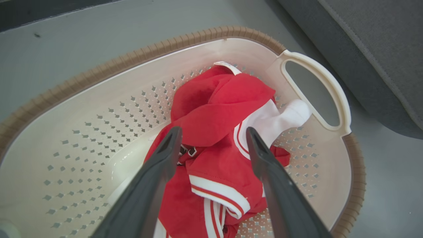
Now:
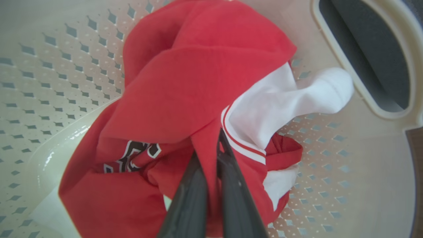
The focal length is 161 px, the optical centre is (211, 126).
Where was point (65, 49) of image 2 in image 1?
[147, 96]
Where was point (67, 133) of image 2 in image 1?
[131, 146]
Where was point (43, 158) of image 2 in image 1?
[116, 162]
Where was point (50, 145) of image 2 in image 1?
[121, 154]
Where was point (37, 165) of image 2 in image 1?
[112, 166]
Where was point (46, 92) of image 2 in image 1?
[129, 120]
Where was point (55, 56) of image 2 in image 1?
[141, 101]
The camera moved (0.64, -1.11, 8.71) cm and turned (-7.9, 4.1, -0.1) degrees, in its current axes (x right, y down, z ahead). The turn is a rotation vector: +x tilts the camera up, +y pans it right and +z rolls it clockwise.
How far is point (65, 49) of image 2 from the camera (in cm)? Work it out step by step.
Match in image 1: (147, 96)
Lens distortion: too large to triangulate
Depth by eye ≈ 11.1 cm
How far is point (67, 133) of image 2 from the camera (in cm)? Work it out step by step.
Match in image 1: (131, 146)
Lens distortion: too large to triangulate
Depth by eye ≈ 17.0 cm
